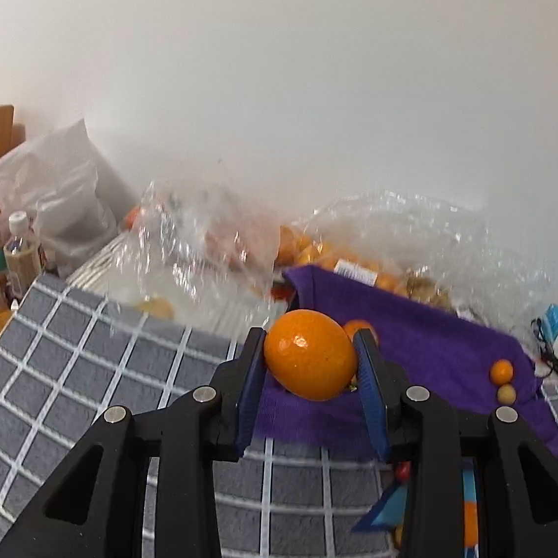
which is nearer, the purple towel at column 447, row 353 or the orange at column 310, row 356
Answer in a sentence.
For the purple towel at column 447, row 353 versus the orange at column 310, row 356, closer to the camera is the orange.
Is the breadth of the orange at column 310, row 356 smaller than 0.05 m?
yes
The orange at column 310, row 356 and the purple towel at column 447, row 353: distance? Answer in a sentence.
Measured in 3D, the distance from the orange at column 310, row 356 to the purple towel at column 447, row 353 is 31 cm.
